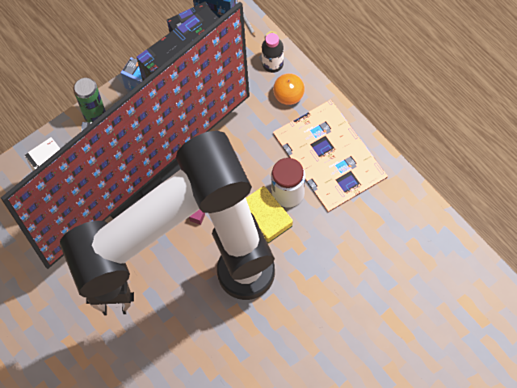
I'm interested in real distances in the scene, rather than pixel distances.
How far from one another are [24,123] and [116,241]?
59.69 inches

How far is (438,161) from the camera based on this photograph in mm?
3067

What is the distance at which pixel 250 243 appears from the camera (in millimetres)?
1976

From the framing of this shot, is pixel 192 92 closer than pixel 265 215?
Yes

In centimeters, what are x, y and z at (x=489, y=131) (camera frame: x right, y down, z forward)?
(70.4, -19.1, 310.3)

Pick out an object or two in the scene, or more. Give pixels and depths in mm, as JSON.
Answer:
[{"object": "can", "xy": [89, 99], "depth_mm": 2269}, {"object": "book", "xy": [330, 155], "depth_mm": 2320}]

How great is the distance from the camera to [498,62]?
3200mm

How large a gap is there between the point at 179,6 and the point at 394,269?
1462mm

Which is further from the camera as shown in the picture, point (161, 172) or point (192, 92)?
point (161, 172)

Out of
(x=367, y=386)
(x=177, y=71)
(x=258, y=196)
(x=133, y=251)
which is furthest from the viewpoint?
(x=258, y=196)

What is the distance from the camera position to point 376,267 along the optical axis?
87.31 inches

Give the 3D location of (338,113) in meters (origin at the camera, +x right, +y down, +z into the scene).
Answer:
(0.185, -0.187, 2.363)

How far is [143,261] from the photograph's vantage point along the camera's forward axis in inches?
88.15

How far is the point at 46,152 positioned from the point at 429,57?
149.2 centimetres

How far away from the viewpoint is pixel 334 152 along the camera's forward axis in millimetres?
2323

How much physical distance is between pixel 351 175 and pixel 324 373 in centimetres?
45.7

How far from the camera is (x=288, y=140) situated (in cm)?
233.9

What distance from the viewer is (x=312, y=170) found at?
90.79 inches
